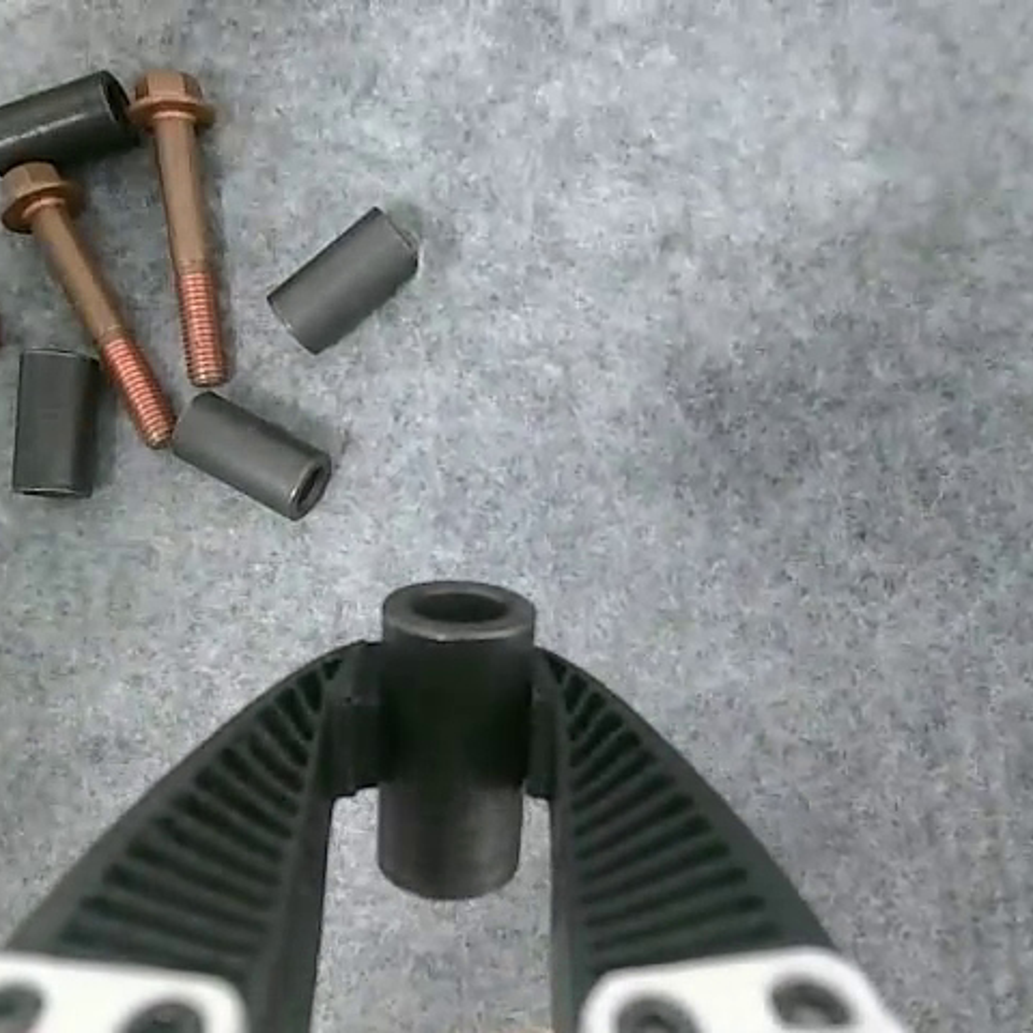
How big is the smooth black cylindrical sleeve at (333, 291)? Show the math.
True size ≈ 3.4 cm
Edges: (288, 329), (403, 235)
Size in pixels = sqrt((403 - 288)^2 + (329 - 235)^2) = 149 px
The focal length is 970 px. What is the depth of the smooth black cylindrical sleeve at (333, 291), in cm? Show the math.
Distance from the camera = focal length * true size / size in pixels = 970 * 3.4 / 149 = 22.1 cm
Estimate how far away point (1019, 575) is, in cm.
21.6
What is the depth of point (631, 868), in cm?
9.1
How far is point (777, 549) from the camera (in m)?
0.223
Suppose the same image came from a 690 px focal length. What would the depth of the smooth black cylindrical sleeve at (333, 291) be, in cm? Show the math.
Distance from the camera = focal length * true size / size in pixels = 690 * 3.4 / 149 = 15.7 cm
